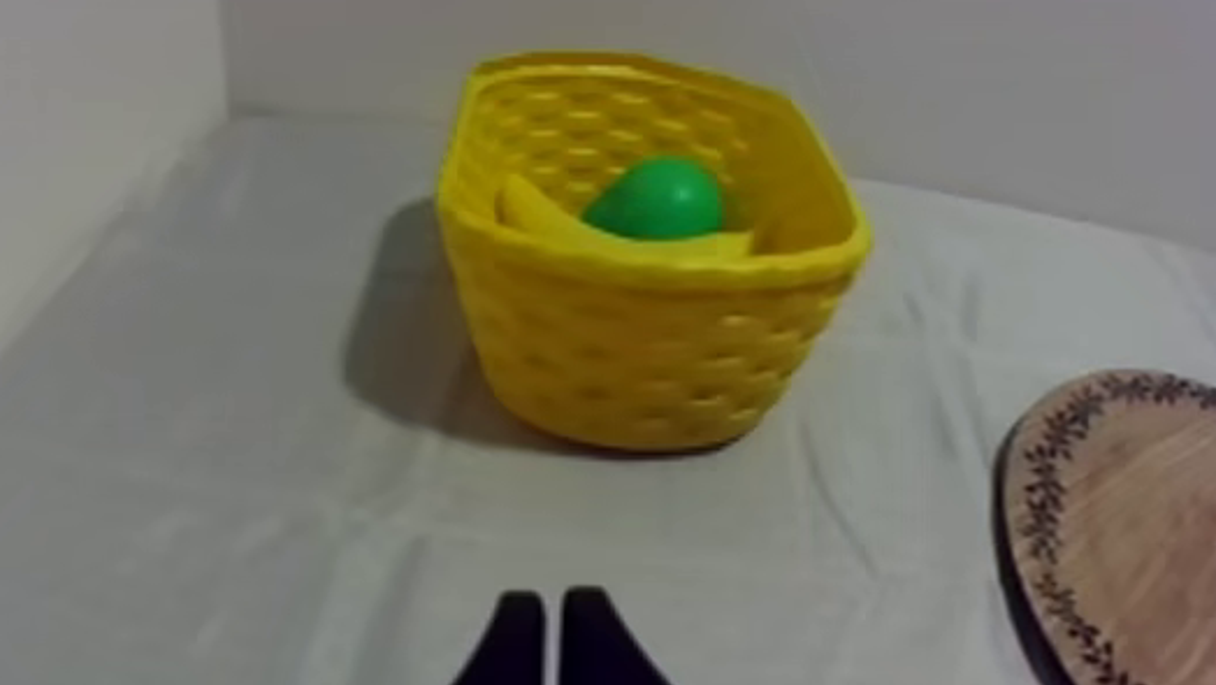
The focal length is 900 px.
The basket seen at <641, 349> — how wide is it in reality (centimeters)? Probably around 17.5 centimeters.
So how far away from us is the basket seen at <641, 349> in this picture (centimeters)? Roughly 37.1 centimeters from the viewpoint.
